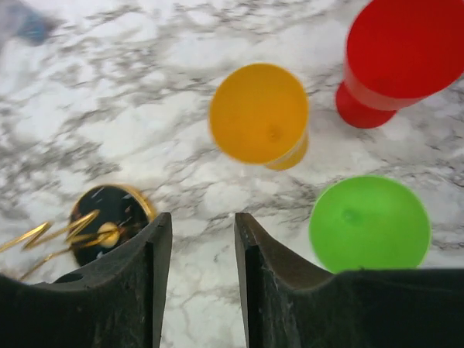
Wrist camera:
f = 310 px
(1) How far off is the green bowl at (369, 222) from whoever took this picture (cm)?
Solution: 29.3 centimeters
(2) For the next grasp on the green bowl, shift left or shift right?
Solution: right
